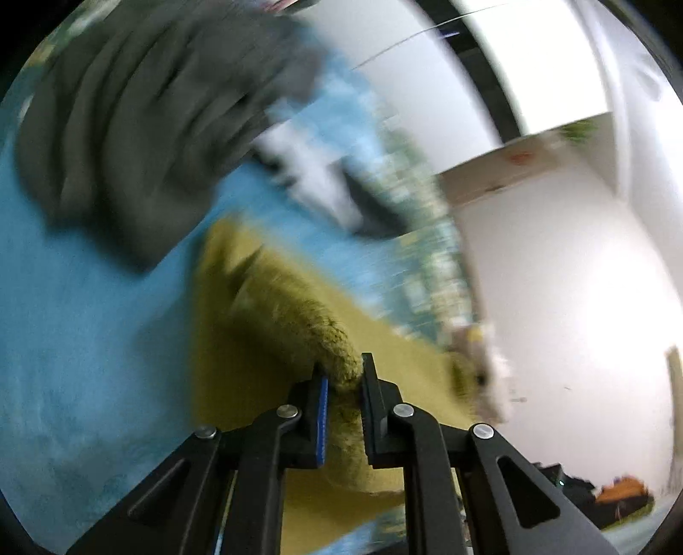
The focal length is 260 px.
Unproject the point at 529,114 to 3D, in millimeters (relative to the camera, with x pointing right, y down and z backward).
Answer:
(1423, -1326, -1198)

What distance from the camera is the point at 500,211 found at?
2525mm

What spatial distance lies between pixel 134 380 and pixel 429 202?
43.46 inches

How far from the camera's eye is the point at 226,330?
178mm

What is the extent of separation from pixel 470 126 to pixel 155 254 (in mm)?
2067

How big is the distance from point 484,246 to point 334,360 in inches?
114.32

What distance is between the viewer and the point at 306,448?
67 millimetres

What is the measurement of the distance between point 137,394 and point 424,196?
106.3cm

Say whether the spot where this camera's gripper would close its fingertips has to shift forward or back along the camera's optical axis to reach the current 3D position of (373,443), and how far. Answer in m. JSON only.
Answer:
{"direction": "back", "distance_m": 0.060}

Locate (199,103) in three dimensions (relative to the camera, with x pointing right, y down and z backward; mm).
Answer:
(-103, -139, -134)

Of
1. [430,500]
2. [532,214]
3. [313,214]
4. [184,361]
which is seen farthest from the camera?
[532,214]

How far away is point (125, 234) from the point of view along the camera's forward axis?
12.1 cm

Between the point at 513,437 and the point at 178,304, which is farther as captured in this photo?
the point at 513,437

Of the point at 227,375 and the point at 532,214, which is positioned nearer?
the point at 227,375

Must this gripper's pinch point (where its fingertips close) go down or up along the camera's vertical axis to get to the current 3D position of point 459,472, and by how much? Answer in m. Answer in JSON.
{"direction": "down", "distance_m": 0.022}

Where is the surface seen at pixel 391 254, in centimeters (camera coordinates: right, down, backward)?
(10.1, -7.4, -49.7)

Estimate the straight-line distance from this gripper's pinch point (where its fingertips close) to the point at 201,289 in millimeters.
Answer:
124

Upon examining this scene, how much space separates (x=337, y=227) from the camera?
1.241ft

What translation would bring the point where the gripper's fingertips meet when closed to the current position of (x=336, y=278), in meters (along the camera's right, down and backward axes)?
(-0.003, -0.052, -0.206)

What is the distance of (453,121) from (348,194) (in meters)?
1.72

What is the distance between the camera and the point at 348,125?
584 mm

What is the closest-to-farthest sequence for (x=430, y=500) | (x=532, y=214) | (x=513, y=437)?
(x=430, y=500) → (x=513, y=437) → (x=532, y=214)

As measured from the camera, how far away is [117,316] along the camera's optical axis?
12.7cm

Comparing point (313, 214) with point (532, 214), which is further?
point (532, 214)

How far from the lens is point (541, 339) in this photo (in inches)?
65.95

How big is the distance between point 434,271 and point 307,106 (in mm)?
541

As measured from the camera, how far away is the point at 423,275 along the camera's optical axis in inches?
24.04
